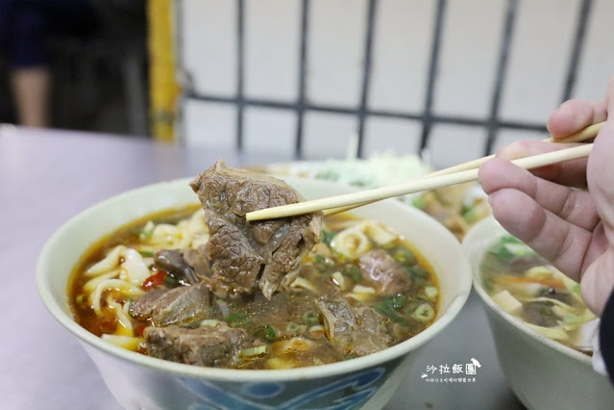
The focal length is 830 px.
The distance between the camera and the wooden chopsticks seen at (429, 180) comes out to 35.5cm.
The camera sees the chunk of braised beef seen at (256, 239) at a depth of 38.6cm.
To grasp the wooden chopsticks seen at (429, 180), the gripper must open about 0.6cm.
